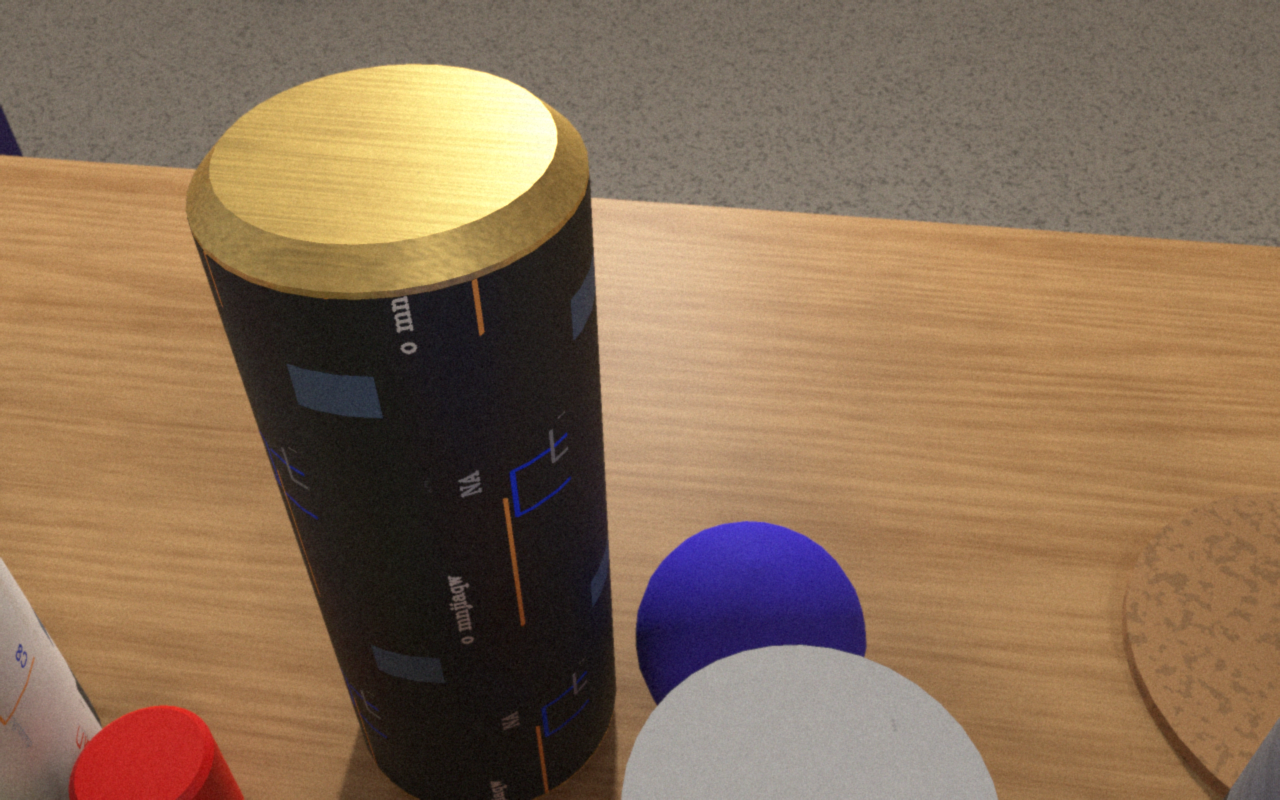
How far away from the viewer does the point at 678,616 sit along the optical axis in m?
0.210

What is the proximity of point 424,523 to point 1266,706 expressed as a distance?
0.180 metres

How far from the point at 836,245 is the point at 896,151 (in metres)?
1.508

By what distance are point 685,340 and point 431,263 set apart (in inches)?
7.75

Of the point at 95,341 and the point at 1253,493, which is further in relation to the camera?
the point at 95,341

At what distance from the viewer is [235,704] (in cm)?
24.2

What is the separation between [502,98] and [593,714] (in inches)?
4.69

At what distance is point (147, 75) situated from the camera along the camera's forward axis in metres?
2.011

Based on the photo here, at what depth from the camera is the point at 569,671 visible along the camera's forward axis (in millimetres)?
201

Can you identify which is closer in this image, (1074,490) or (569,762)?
(569,762)

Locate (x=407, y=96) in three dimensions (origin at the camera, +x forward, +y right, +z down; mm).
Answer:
(159, -32, -42)

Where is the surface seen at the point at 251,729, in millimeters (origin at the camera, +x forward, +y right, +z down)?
(237, -81, 69)

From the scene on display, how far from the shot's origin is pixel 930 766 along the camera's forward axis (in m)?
0.093

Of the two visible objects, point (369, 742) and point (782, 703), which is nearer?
point (782, 703)

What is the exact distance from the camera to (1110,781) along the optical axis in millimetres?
226

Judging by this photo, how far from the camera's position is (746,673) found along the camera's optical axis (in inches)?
3.91

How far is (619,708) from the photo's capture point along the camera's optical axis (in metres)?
0.240
